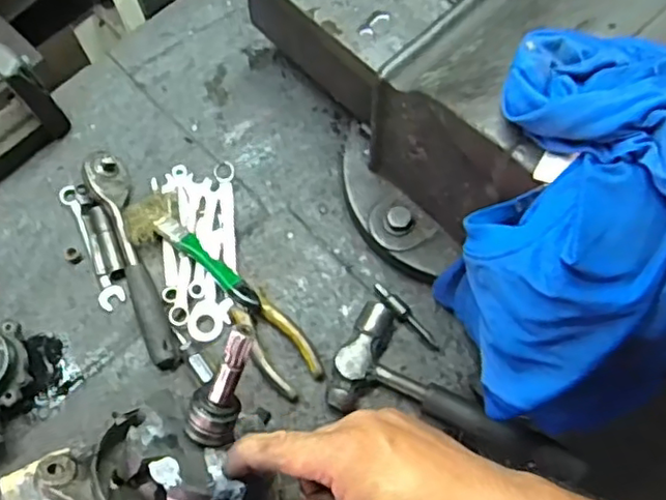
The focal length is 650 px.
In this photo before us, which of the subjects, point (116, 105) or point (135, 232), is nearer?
point (135, 232)

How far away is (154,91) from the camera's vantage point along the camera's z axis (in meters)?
0.777

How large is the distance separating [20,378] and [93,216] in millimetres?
187

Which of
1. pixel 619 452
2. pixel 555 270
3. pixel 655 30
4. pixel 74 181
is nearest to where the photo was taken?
pixel 555 270

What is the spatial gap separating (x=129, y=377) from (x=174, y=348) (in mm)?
58

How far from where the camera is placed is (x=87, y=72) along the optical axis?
0.785 meters

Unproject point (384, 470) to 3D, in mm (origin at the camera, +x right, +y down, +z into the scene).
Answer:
(27, 118, 342)

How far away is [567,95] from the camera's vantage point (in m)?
0.404

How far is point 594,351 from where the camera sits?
416mm

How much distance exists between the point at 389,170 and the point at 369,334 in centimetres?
16.6

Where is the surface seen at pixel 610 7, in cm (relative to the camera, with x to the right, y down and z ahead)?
(19.7, -17.1, 48.2)

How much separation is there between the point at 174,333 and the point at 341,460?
35.2 cm

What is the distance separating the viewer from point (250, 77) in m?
0.792

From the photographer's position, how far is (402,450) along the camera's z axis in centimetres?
35.4

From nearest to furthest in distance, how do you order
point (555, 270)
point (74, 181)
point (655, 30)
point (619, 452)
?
point (555, 270)
point (655, 30)
point (74, 181)
point (619, 452)

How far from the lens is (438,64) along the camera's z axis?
1.744 feet

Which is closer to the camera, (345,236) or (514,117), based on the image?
(514,117)

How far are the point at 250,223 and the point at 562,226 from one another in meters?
0.394

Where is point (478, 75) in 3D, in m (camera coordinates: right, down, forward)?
(0.105, -0.126, 0.486)

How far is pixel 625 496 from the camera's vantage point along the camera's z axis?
65.22 inches

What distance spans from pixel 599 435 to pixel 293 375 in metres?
1.311

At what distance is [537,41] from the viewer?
42.5 centimetres

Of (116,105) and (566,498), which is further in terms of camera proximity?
(116,105)
